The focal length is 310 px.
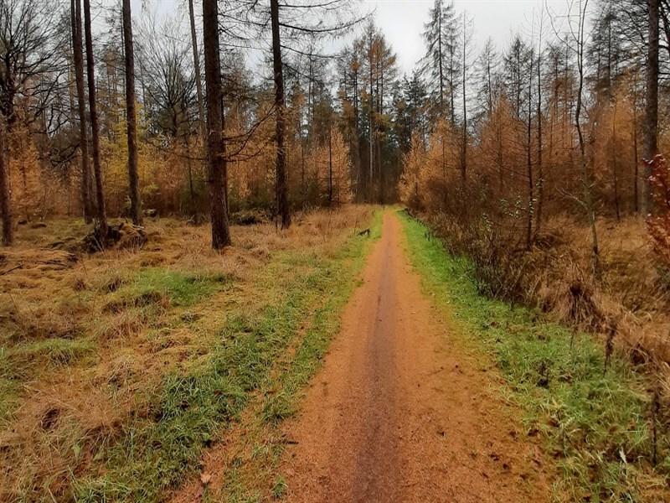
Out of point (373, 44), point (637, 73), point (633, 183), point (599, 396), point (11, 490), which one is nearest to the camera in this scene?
point (11, 490)

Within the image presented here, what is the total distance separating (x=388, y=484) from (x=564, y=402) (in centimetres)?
185

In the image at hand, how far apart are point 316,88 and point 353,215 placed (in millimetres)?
12124

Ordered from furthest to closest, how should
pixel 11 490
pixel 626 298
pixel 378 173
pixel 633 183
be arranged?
pixel 378 173
pixel 633 183
pixel 626 298
pixel 11 490

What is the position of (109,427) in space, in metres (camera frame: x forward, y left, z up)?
(2.46, 1.78, -1.39)

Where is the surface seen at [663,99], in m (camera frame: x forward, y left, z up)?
(14.41, -15.17, 7.02)

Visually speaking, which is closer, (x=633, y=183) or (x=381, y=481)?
(x=381, y=481)

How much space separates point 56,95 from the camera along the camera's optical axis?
16656mm

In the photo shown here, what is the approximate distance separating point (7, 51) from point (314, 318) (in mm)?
20865

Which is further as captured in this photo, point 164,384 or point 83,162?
point 83,162

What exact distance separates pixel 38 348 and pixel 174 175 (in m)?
17.5

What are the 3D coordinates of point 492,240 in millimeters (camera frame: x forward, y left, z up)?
(6926, -3501, 251)

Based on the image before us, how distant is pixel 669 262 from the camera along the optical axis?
4582 mm

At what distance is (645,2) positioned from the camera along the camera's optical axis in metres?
10.7

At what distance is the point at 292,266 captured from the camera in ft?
24.3

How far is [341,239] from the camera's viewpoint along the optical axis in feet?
37.1

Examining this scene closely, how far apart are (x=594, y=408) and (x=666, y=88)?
56.0 feet

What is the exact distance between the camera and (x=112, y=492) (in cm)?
206

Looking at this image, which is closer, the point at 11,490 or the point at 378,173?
the point at 11,490

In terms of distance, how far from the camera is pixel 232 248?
26.9 feet

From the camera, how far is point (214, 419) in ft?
9.12

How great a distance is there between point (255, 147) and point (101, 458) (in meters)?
6.84

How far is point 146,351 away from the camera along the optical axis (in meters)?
3.55
